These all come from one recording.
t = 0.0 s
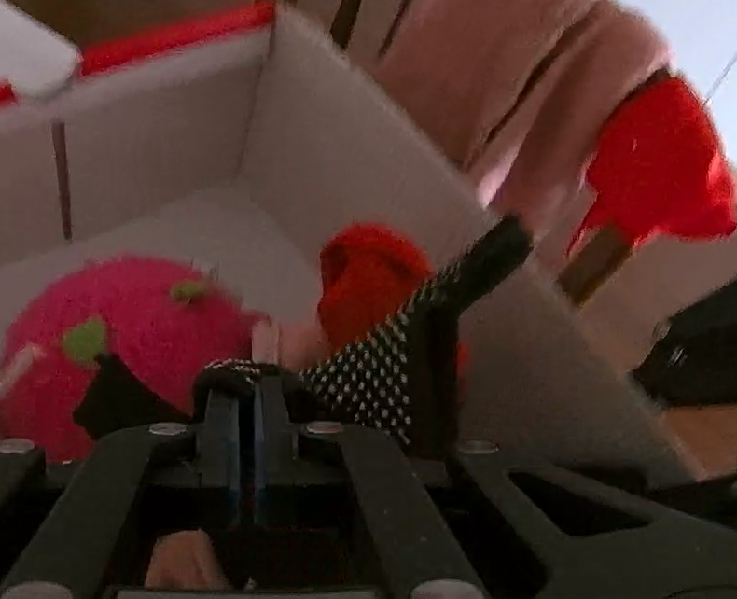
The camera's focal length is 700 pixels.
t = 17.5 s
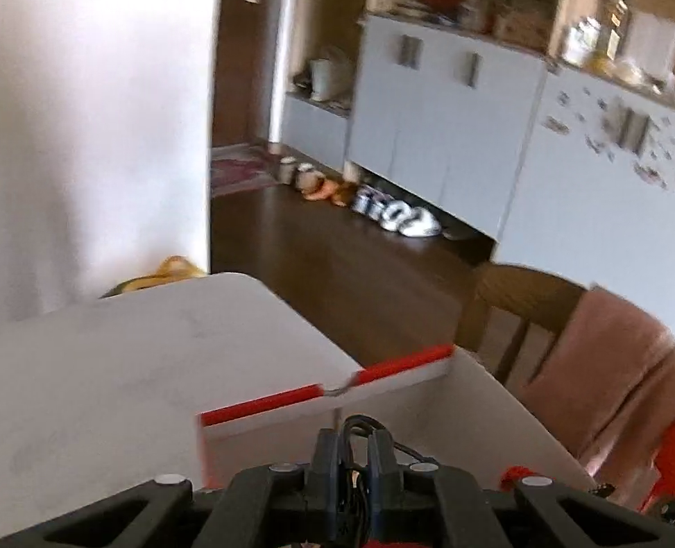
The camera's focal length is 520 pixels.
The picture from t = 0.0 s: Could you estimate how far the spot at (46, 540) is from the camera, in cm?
I'd estimate 6.7cm.

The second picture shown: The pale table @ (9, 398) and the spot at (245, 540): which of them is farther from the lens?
The pale table @ (9, 398) is further away.

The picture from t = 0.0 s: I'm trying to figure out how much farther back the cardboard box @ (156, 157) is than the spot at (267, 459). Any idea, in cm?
Roughly 19.8cm.

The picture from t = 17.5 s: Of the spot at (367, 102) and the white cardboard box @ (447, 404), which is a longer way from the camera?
The spot at (367, 102).

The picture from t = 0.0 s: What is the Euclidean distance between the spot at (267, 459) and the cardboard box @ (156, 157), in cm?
I'd say 23.1cm.

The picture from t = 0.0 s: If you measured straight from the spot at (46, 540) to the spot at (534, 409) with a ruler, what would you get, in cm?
About 21.6cm, straight-line.

